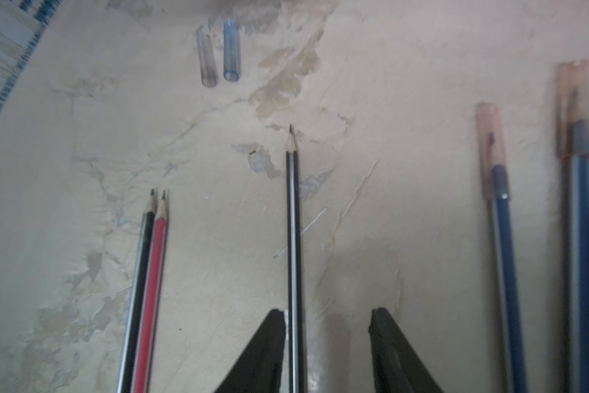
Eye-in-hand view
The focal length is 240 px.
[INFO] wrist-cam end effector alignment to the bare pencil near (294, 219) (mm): left 21 / up 10
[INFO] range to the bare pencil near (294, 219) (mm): 141
